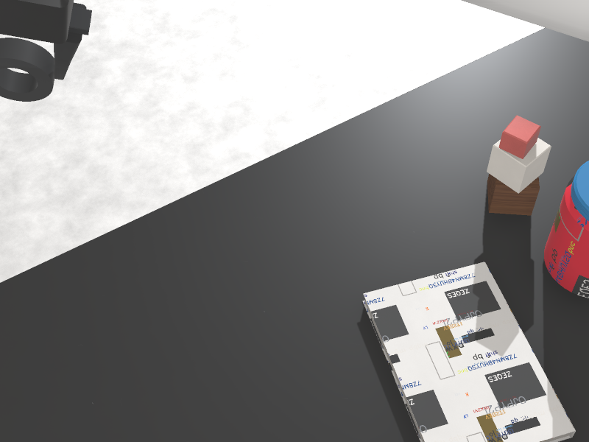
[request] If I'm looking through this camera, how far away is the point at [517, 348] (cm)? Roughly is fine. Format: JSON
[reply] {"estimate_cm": 77}
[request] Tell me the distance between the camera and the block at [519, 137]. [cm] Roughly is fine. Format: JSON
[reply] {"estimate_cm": 80}
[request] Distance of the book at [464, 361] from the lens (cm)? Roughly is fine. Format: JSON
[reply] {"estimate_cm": 76}
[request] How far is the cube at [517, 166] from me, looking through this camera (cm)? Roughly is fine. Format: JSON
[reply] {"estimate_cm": 82}
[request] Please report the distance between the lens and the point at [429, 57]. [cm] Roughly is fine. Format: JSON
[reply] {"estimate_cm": 216}
